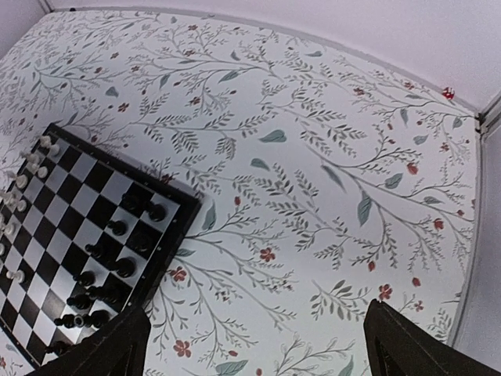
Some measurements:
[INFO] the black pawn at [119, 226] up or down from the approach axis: down
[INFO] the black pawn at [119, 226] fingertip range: 205 mm
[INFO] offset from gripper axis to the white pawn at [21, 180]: 317 mm left, 22 mm down
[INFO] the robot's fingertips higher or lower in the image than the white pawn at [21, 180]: lower
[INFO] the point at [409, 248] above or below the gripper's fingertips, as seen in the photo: above
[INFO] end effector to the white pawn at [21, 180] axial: 189 mm
